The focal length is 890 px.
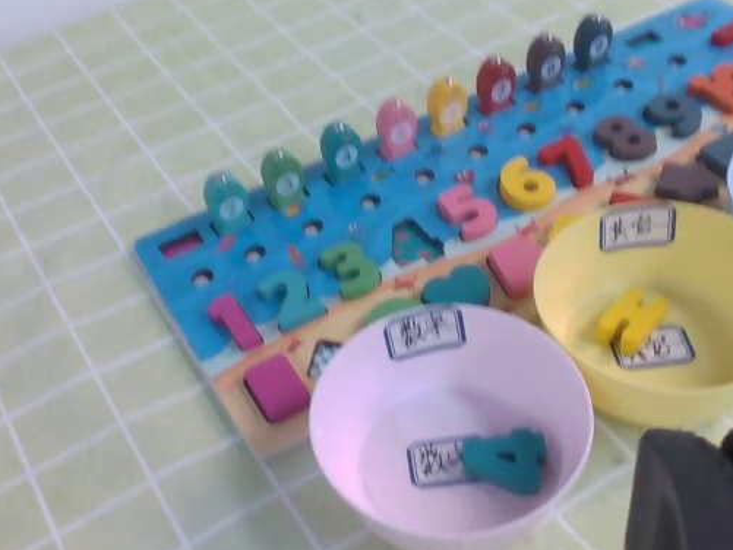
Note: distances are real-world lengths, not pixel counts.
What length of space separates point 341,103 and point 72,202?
18.8 cm

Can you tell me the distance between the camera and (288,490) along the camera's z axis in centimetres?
40.8

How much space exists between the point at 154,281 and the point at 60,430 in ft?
0.327

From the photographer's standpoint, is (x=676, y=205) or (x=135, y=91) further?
(x=135, y=91)

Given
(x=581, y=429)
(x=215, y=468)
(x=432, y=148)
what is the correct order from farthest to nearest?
(x=432, y=148) → (x=215, y=468) → (x=581, y=429)

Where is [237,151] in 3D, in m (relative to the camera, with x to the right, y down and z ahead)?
(-0.084, -0.081, 0.586)

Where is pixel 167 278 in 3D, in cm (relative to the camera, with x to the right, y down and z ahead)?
(-11.2, 0.2, 50.4)

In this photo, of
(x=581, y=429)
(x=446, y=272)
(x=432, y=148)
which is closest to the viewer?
(x=581, y=429)

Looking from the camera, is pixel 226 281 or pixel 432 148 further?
pixel 432 148

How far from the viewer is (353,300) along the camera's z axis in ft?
1.562

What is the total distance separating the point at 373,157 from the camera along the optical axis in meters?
0.557

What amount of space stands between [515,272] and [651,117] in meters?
0.160

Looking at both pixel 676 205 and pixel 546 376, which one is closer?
pixel 546 376

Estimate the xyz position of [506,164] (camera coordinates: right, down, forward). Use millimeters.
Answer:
(85, -67, 539)

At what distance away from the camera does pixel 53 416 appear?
1.485 feet

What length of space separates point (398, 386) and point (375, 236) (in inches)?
4.48

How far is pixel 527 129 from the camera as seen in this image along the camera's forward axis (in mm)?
567

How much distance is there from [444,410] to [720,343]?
5.49 inches

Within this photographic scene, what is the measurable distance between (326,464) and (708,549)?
0.294 m

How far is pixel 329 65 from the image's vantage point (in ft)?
2.112

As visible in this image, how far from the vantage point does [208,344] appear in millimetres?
467

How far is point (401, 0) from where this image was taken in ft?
2.273

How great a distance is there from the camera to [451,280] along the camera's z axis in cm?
47.1
